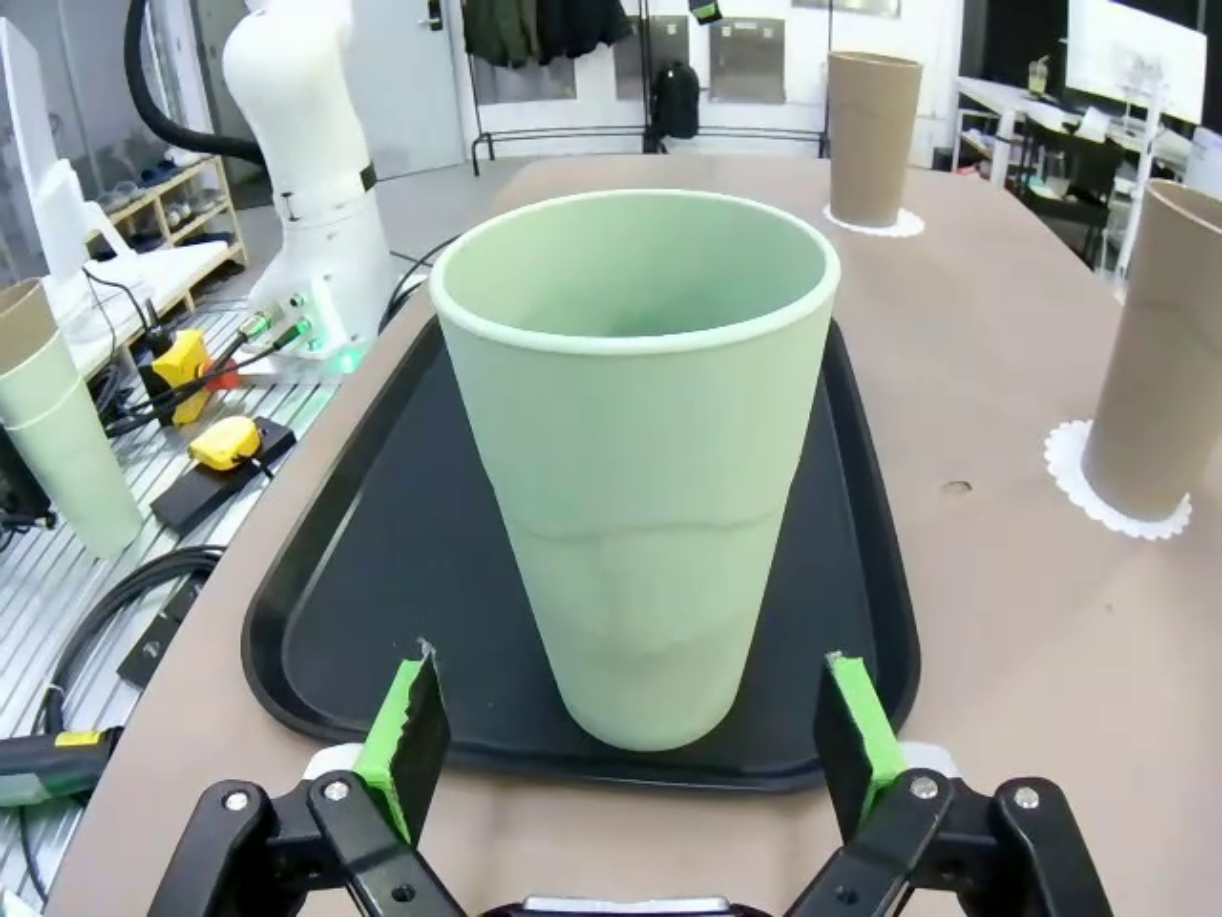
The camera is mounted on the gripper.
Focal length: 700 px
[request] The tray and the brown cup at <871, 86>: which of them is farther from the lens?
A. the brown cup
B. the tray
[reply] A
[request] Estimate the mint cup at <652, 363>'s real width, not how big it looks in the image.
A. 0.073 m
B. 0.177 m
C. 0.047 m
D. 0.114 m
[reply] A
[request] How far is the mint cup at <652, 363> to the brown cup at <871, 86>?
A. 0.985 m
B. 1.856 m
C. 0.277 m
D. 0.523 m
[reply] D
